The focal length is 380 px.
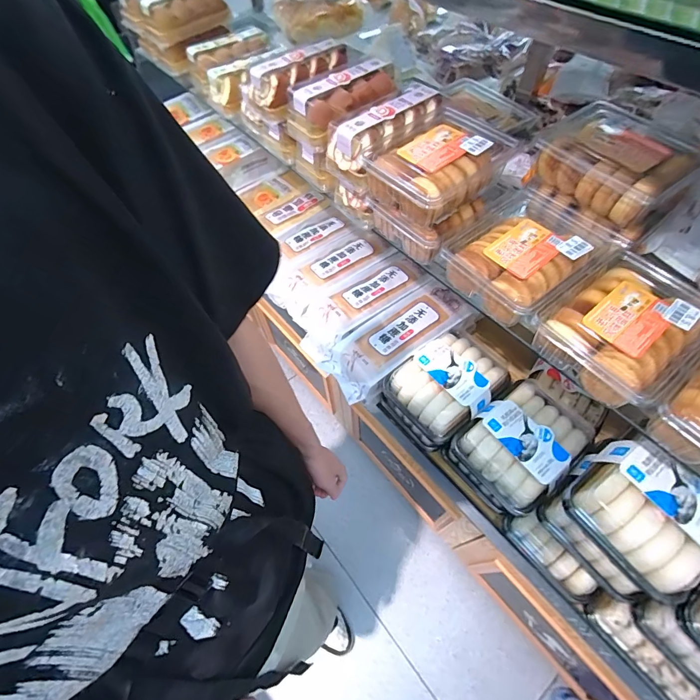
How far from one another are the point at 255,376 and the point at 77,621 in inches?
9.25

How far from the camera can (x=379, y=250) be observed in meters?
0.874

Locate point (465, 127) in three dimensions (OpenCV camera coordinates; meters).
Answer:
(0.166, -0.320, 0.542)

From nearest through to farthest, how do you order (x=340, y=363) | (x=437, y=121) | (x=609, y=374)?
(x=609, y=374) → (x=437, y=121) → (x=340, y=363)

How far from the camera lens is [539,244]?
0.505m

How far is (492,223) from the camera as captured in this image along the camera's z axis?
1.759 ft

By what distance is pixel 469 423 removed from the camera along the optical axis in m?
0.646

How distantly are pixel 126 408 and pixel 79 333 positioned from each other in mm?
52

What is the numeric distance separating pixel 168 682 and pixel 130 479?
22.0cm

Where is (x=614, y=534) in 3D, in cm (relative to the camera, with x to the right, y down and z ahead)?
(32.7, 22.8, 46.6)

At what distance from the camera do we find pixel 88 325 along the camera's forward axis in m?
0.183

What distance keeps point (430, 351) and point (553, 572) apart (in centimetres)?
40.6

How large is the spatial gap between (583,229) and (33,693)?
2.227 feet

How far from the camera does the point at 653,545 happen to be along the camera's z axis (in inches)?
17.67

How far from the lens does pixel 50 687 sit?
0.207m

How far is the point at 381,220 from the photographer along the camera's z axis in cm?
59.4

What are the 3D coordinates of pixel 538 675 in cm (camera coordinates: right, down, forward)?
(47.1, 81.4, 94.2)

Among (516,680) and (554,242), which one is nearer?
(554,242)

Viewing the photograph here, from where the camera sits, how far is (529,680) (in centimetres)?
94.0

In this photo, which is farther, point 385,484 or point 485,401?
point 385,484

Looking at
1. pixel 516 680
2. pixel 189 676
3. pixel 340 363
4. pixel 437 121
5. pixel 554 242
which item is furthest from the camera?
pixel 516 680

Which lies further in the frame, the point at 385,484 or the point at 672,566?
the point at 385,484

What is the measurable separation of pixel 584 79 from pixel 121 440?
0.860m
